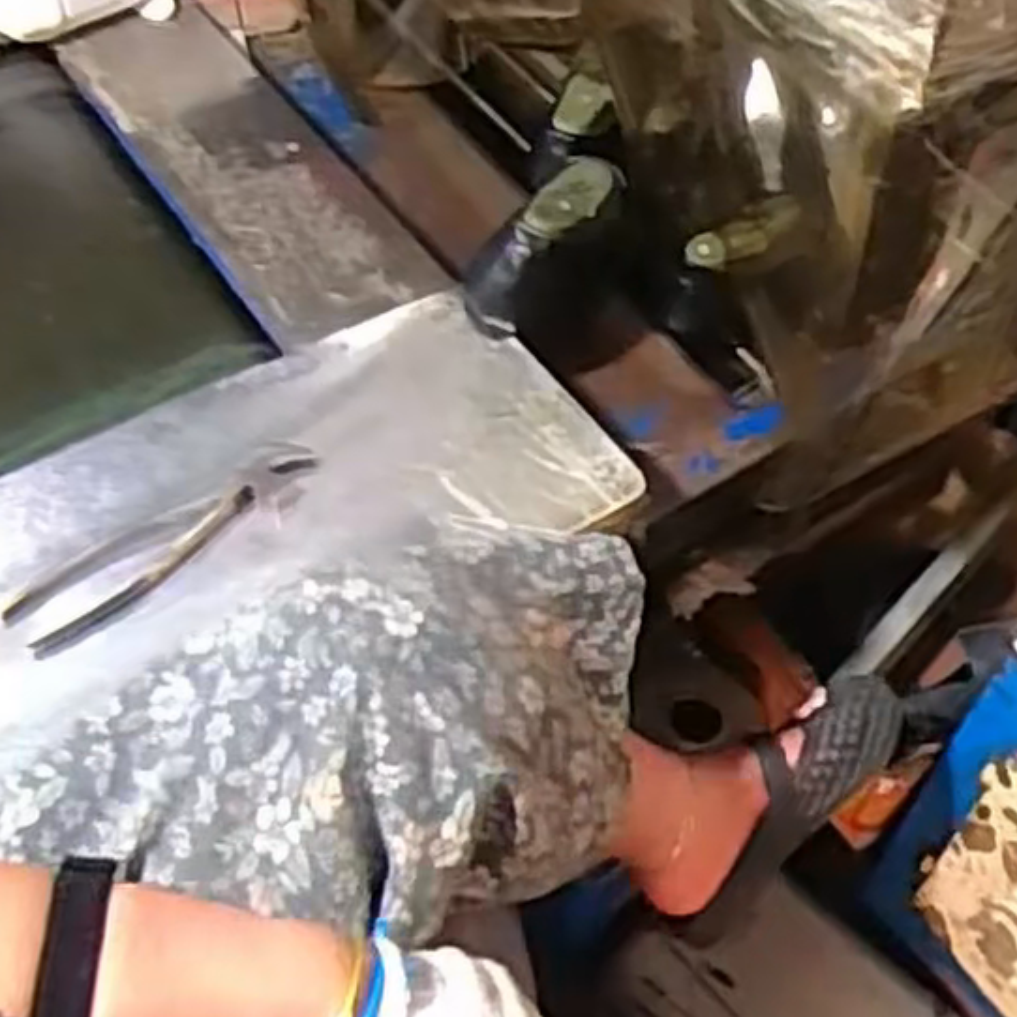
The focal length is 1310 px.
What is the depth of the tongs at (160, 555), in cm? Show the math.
Endpoints: (11, 629), (312, 454)
True span ≈ 20.7 cm
Apparent span = √((312 - 11)² + (629 - 454)²) = 348 px
Distance = focal length × true span / apparent span = 1310 × 20.7 / 348 = 77.9 cm
